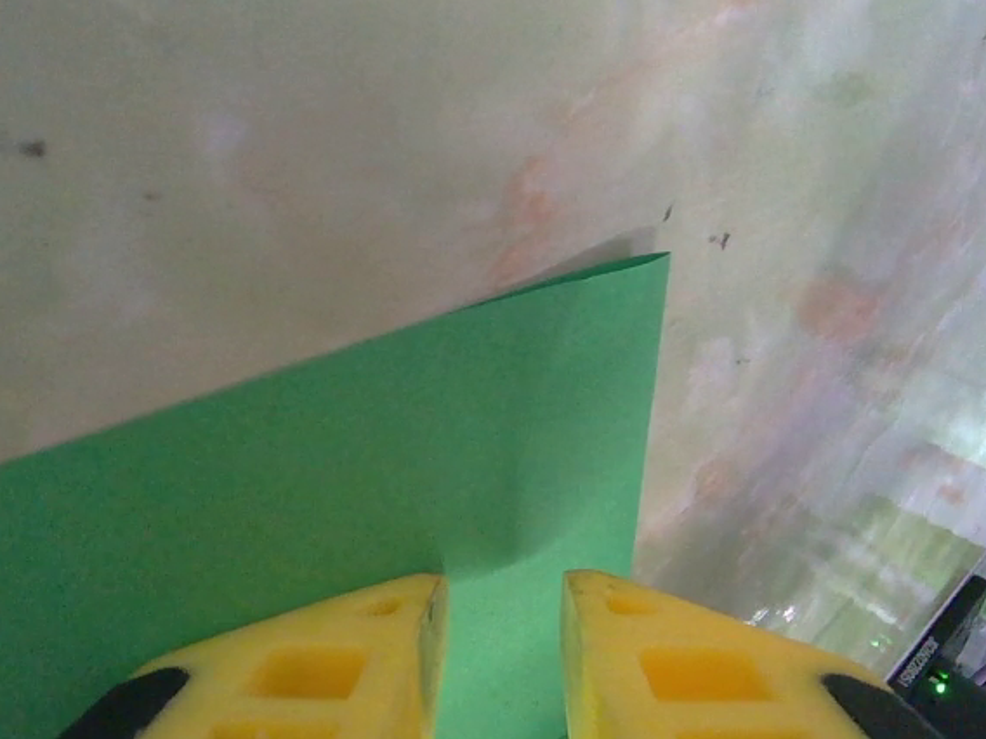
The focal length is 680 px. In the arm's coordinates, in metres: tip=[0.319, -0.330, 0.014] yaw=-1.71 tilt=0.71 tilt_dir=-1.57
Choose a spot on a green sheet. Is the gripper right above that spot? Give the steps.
Green sheet: at (466, 443)
Going straight down, the gripper lands at: (493, 554)
Offset right in the picture ≈ -0.005 m
Offset up in the picture ≈ 0.021 m
Picture right, in the arm's axes = (cos(yaw), sin(yaw)) = (cos(-1.71), sin(-1.71)) = (-0.139, -0.990)
Picture up, in the arm's axes = (-sin(yaw), cos(yaw)) = (0.990, -0.139)
Move = offset right * picture right + offset up * picture up = -0.005 * (-0.139, -0.990) + 0.021 * (0.990, -0.139) = (0.021, 0.002) m
New position = tip + move = (0.319, -0.330) + (0.021, 0.002) = (0.340, -0.328) m
Length of the move = sqrt(0.021^2 + 0.002^2) = 0.021 m
Lined up (within 0.02 m)? 0.021 >= 0.02, so no
